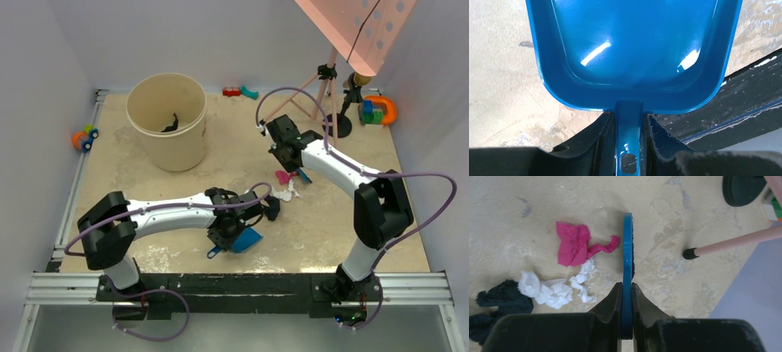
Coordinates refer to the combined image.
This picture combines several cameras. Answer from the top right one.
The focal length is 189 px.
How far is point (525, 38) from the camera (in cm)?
15.1
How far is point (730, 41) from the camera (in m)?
0.11
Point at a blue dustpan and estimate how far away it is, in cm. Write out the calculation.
Pixel: (635, 38)
Edge pixels: (540, 77), (723, 77)
Size in pixels = 723 − 540 = 183 px
Actual size ≈ 11.5 cm
Depth = focal length × actual size / size in pixels = 189 × 11.5 / 183 = 11.9 cm
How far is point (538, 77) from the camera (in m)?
0.18
